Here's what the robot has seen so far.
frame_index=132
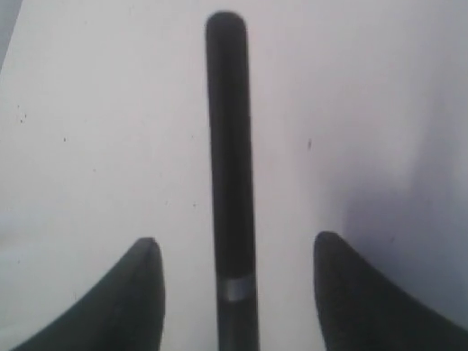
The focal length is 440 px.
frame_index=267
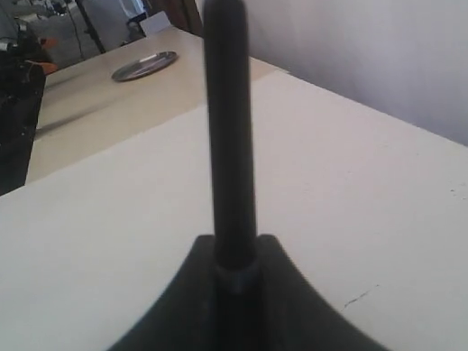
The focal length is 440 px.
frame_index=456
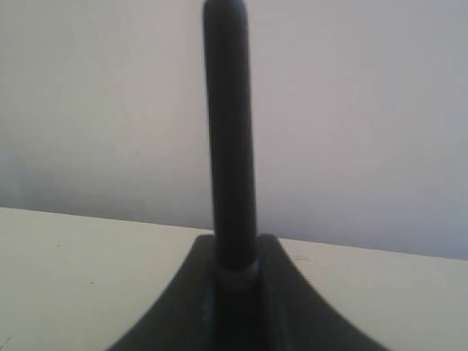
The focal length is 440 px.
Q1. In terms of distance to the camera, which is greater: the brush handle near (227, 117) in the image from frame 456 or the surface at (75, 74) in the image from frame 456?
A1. The surface at (75, 74) in the image from frame 456 is further away.

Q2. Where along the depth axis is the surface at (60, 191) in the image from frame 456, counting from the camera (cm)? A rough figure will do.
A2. Close to 94 cm.

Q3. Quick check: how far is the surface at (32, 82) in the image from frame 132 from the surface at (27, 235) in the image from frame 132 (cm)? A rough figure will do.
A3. About 17 cm.

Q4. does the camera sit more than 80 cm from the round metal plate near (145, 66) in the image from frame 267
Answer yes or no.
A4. Yes.

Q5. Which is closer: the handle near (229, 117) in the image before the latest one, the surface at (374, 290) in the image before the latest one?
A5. It looks like the handle near (229, 117) in the image before the latest one is nearer.

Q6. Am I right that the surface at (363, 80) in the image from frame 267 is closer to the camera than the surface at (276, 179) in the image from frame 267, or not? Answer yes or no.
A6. No.

